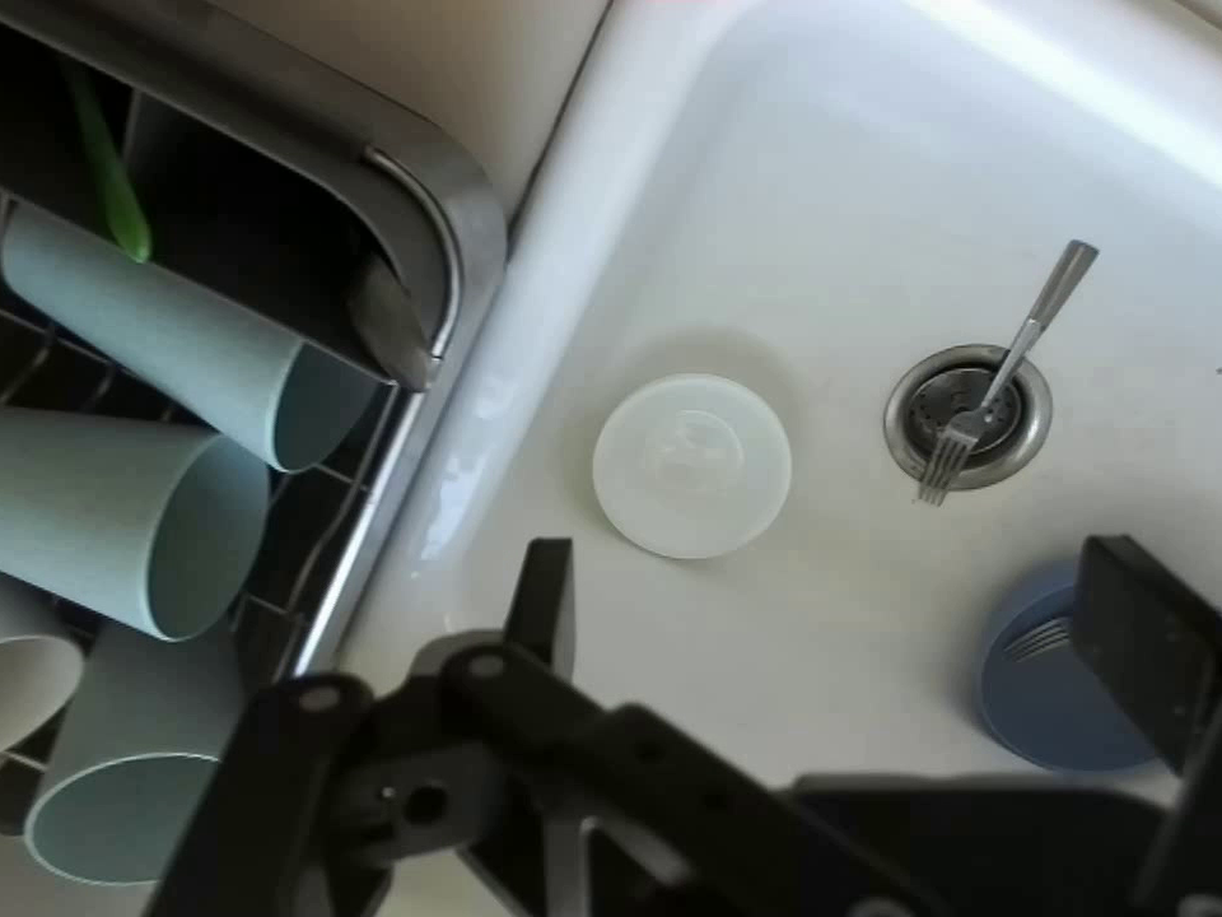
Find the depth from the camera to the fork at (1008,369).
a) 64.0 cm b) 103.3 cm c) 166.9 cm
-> a
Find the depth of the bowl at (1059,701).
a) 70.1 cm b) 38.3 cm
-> a
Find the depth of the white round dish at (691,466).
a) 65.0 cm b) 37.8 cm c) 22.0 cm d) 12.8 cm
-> a
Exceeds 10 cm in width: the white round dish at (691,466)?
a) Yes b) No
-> a
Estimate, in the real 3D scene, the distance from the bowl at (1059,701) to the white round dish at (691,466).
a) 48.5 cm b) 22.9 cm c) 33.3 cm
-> c
